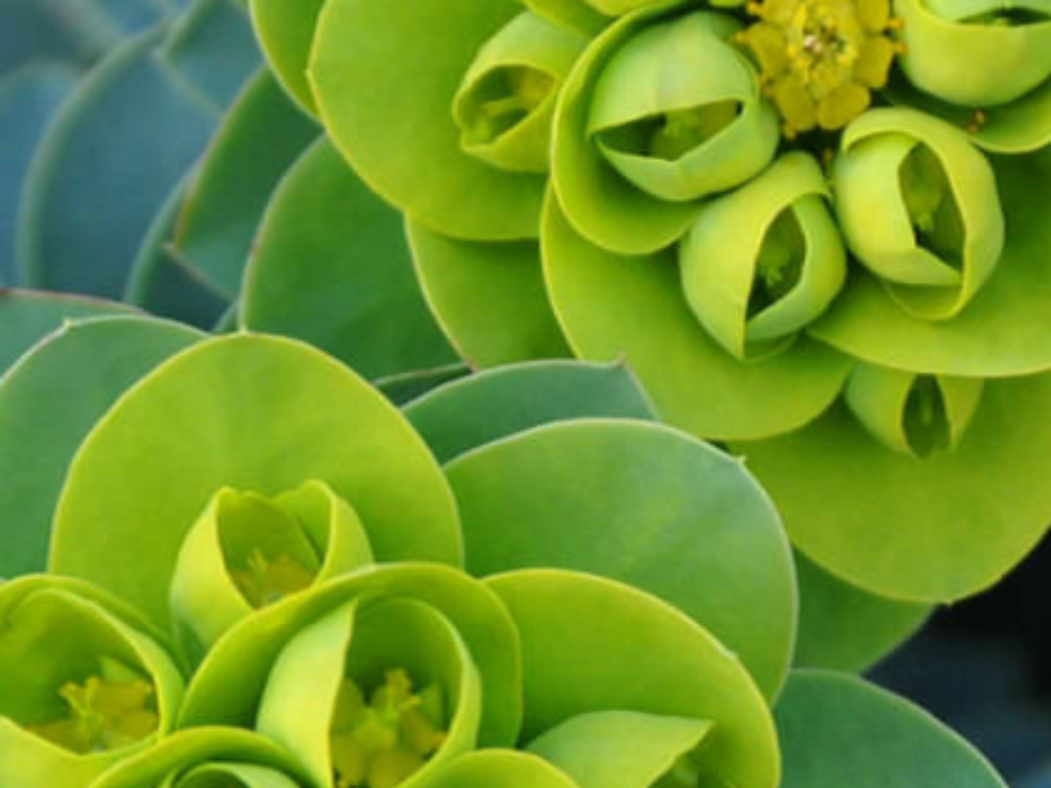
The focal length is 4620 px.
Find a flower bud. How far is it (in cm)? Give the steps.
Location: (764, 257)
Endpoints: (721, 344), (816, 157)
Size in pixels = √((816 - 721)² + (344 - 157)²) = 210 px
Real size ≈ 1.2 cm
Distance from the camera = focal length · real size / size in pixels = 4620 · 1.2 / 210 = 26.4 cm
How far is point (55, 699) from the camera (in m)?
0.260
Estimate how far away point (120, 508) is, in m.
0.257
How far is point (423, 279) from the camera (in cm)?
27.6
